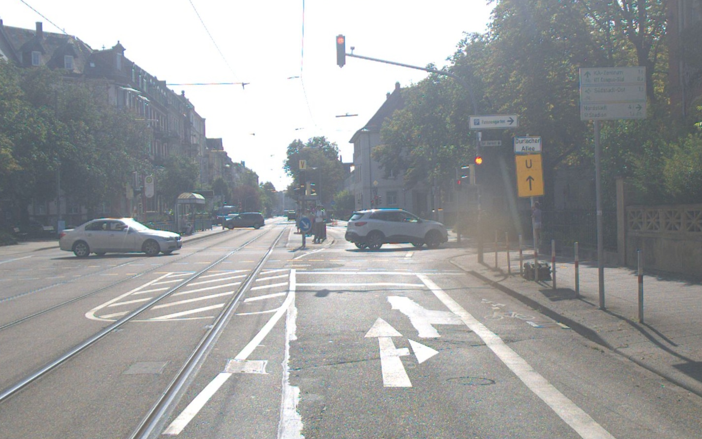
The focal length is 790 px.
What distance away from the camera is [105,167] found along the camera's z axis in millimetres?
67088

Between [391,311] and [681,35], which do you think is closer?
[391,311]

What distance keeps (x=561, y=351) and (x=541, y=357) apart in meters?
0.42

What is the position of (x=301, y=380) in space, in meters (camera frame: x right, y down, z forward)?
(-0.47, 1.47, 7.59)

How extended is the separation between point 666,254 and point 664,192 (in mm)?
1274

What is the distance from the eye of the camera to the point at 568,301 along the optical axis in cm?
1295

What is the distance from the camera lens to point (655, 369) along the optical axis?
26.9ft

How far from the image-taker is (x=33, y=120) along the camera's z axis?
50510 mm

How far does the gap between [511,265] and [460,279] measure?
363cm

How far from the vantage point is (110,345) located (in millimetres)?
9655

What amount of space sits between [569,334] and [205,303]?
20.6ft

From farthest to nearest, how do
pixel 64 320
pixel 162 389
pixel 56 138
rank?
pixel 56 138
pixel 64 320
pixel 162 389

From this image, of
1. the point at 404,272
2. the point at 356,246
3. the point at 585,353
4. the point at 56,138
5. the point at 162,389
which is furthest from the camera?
the point at 56,138

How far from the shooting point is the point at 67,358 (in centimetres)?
874

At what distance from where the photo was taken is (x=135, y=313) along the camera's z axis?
13.0 metres

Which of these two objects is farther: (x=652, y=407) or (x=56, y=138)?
(x=56, y=138)

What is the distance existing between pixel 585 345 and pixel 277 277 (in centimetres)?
1047

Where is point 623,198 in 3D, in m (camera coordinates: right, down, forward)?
(6.50, -0.47, 18.55)

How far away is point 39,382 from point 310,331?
3820 millimetres

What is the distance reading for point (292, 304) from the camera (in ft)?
44.8

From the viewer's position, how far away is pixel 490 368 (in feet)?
26.4

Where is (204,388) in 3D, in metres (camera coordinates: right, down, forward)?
(-1.27, 1.40, 6.99)

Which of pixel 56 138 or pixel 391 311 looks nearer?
pixel 391 311
